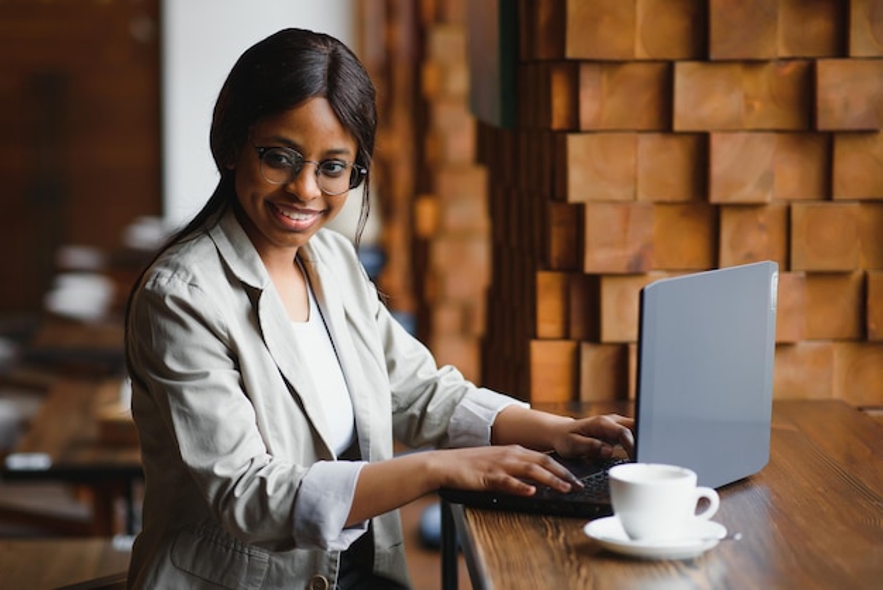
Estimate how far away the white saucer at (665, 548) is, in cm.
251.0
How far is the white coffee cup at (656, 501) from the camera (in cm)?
249.5
